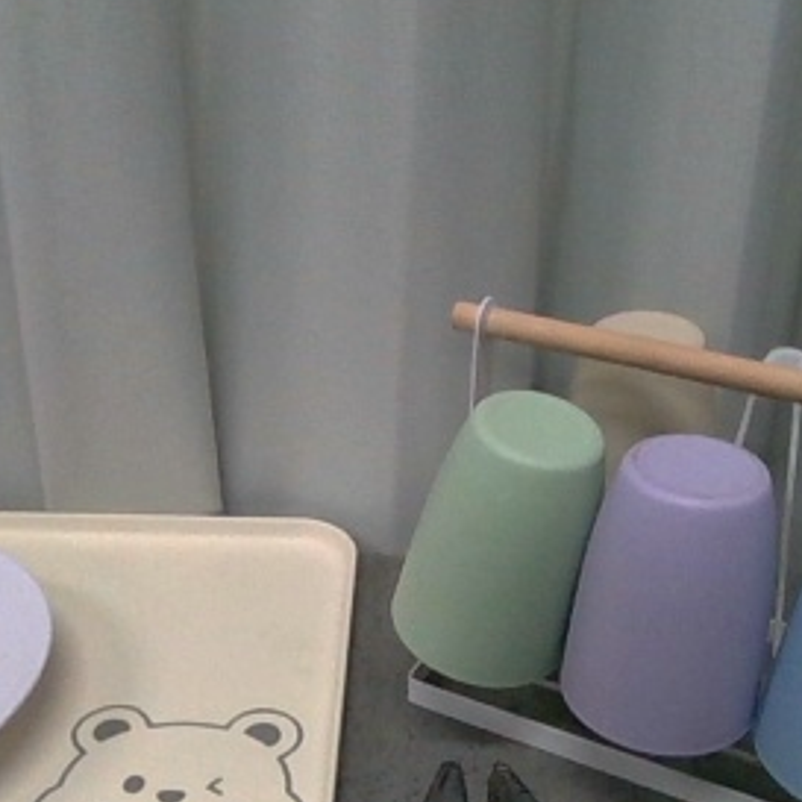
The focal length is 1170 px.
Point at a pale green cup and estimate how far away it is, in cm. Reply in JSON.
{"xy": [495, 562], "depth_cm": 46.1}
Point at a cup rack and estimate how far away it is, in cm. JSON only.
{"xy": [730, 782], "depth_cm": 49.1}
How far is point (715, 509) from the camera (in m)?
0.405
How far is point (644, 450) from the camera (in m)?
0.432
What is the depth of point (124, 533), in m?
0.686
